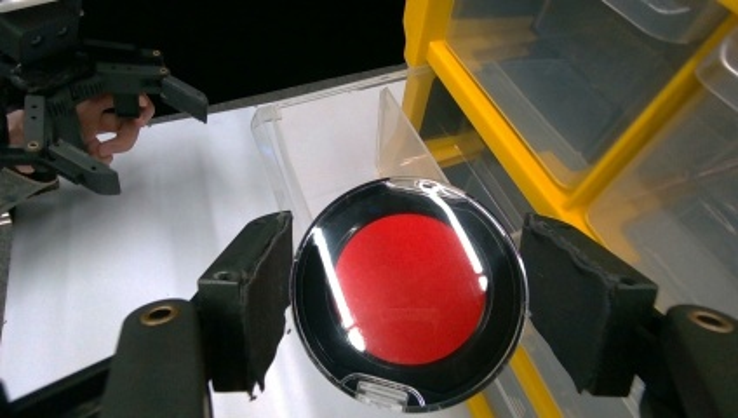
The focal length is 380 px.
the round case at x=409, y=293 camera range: 0.081 m.
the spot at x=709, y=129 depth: 0.106 m.
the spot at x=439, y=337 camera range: 0.078 m.
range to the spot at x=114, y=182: 0.238 m.
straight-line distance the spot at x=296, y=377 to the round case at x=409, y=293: 0.269 m.
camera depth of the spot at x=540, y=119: 0.160 m.
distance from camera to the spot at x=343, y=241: 0.087 m.
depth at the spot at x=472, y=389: 0.074 m.
